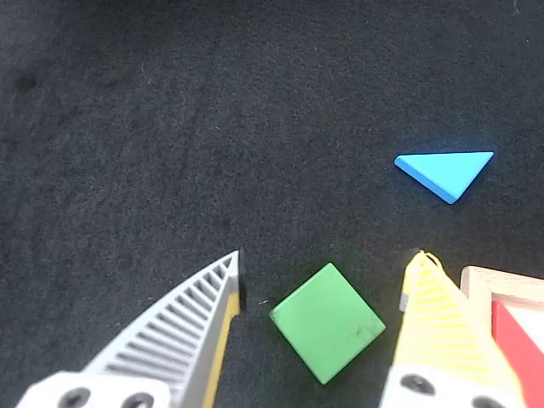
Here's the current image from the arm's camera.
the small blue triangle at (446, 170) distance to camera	7.4 in
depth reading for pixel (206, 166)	7.8 in
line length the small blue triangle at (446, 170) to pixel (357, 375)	4.1 in
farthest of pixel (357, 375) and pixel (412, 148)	pixel (412, 148)
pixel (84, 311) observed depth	6.8 in
